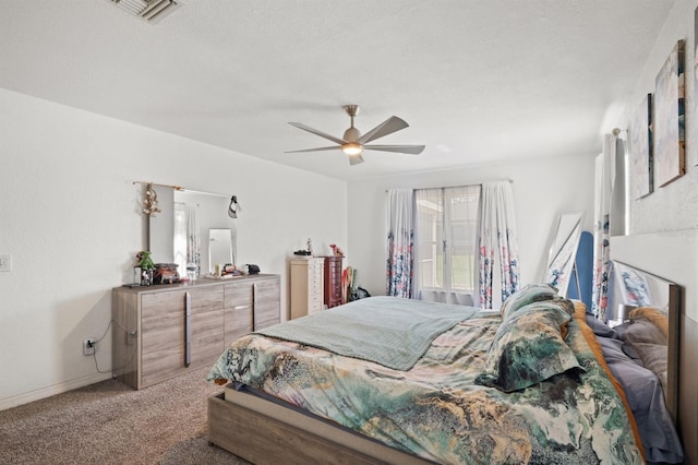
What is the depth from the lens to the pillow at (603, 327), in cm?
210.7
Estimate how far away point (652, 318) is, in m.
1.600
